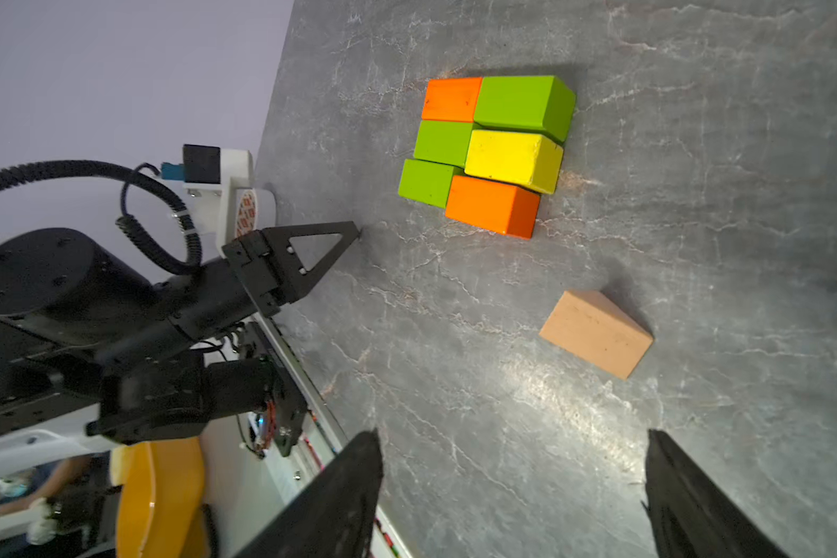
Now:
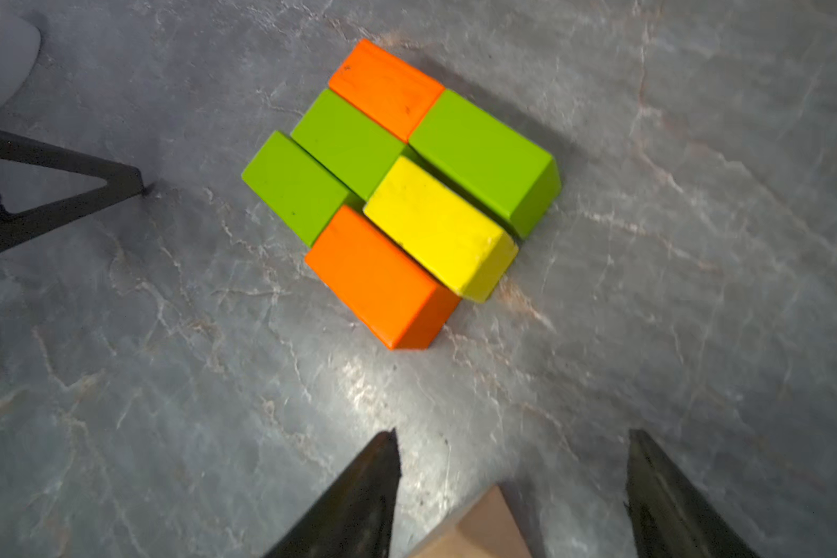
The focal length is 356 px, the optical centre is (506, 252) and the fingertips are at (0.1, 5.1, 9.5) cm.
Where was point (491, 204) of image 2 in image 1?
[529, 125]
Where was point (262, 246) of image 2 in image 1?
[422, 234]
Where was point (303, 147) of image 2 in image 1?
[422, 159]
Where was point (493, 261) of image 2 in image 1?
[545, 158]
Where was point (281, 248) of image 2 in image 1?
[432, 229]
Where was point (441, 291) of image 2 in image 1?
[520, 190]
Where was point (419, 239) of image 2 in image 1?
[498, 169]
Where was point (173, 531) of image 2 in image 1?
[435, 404]
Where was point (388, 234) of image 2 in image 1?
[481, 176]
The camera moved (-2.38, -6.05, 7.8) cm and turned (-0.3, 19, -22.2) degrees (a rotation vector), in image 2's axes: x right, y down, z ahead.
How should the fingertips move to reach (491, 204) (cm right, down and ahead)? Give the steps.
In image 1: (529, 125)
Lens distortion: small, but non-square pixels can throw off triangulation
Estimated depth ≈ 14.0 cm
Right of the camera = (x - centre x) * depth / focal length = (491 - 506) * 14.0 / 356 = -0.6 cm
Down from the camera = (y - centre y) * depth / focal length = (204 - 252) * 14.0 / 356 = -1.9 cm
From the fingertips = (right, down, depth) - fingertips = (-0.6, -1.9, 14.0) - (0.1, 5.1, 9.5) = (-0.7, -7.0, 4.5) cm
Between the fingers? no
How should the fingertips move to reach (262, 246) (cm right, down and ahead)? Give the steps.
In image 1: (422, 234)
Lens distortion: small
With the camera's turn undone = (422, 234) rotated by (0.3, -19, 22.2) degrees = (301, 170)
Disparity in y = 170 - 246 = -76 px
Pixels from centre = 170 - 252 = -82 px
Depth = (focal length * move down - pixels from centre * move ahead) / disparity = (356 * (-6.05) - (-82) * 7.8) / (-76) = (-2153.8 - (-639.6)) / (-76) = -1514.2 / (-76) = 19.9 cm
Right of the camera = (x - centre x) * depth / focal length = (262 - 506) * 19.9 / 356 = -13.6 cm
Down from the camera = (y - centre y) * depth / focal length = (246 - 252) * 19.9 / 356 = -0.3 cm
From the fingertips = (right, down, depth) - fingertips = (-13.6, -0.3, 19.9) - (0.1, 5.1, 9.5) = (-13.7, -5.4, 10.4) cm
Between the fingers? no
